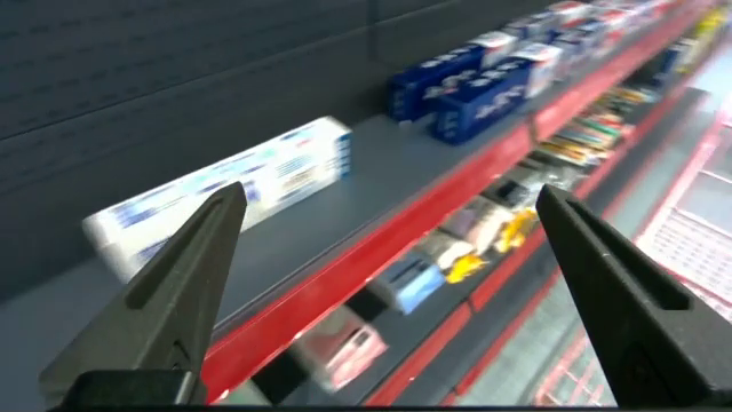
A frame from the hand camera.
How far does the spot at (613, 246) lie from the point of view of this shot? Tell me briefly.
101 mm from the camera.
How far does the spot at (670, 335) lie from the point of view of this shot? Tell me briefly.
74 mm from the camera.
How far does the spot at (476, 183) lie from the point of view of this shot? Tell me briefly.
427 mm from the camera.
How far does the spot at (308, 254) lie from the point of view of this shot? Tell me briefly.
323 mm from the camera.
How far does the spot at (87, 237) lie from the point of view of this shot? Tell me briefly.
355 mm from the camera.
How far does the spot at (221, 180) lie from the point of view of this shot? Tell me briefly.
318 mm from the camera.
